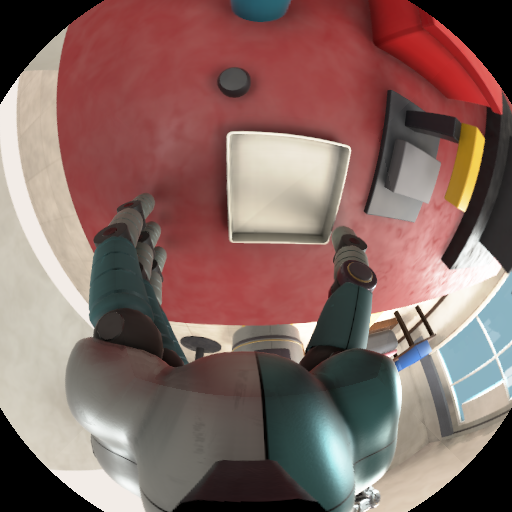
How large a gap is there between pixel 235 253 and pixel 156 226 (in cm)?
11.7

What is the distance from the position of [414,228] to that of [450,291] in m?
0.612

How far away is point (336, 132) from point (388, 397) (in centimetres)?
22.7

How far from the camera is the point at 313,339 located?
0.094 meters

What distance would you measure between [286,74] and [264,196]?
14.8 cm

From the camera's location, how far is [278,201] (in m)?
0.208

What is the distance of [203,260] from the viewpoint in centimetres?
26.4

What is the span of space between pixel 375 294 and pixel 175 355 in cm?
42.5

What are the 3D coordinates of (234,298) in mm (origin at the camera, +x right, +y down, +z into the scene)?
(-40, 79, 325)

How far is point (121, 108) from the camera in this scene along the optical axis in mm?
115

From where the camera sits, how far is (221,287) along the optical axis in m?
0.304

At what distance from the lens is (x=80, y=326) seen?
1.906 meters

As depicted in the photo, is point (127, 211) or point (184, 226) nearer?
point (127, 211)

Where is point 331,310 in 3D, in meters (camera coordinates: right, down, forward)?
(0.048, 0.035, 0.104)

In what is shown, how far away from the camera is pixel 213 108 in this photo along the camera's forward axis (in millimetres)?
138

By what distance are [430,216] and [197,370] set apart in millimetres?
405

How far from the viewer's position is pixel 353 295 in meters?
0.106

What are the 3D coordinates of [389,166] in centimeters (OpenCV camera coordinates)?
(17.1, -11.5, 16.5)

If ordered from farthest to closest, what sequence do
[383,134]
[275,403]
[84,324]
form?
[84,324], [383,134], [275,403]

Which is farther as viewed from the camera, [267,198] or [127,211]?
[267,198]

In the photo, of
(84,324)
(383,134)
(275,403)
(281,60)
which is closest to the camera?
(275,403)

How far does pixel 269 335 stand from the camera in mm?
700

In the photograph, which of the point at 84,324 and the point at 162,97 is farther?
the point at 84,324
